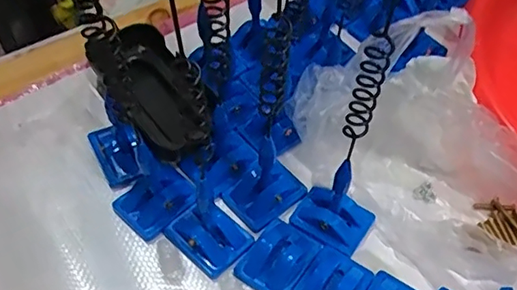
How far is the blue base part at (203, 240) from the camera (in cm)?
30.9
